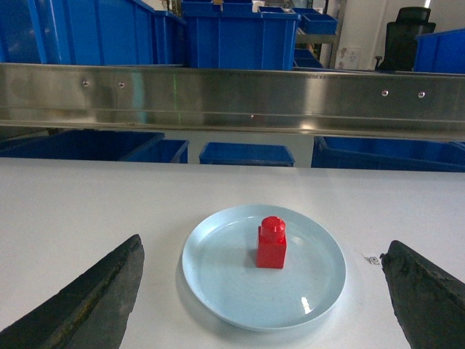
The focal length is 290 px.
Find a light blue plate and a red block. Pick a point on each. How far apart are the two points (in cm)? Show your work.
Light blue plate: pixel (256, 298), depth ≈ 29.8 cm
Red block: pixel (272, 243), depth ≈ 31.8 cm
Gap across the image ≈ 5.5 cm
Depth gap = 31.8 − 29.8 = 2.0 cm
Straight-line distance = √(gap across the image² + depth gap²) = √(5.5² + 2.0²) = 5.9 cm
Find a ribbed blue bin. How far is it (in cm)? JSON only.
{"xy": [333, 152], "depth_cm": 76.4}
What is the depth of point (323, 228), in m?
0.36
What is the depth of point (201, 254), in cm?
35.0
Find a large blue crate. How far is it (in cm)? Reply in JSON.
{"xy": [439, 50], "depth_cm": 111.2}
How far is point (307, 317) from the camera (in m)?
0.28
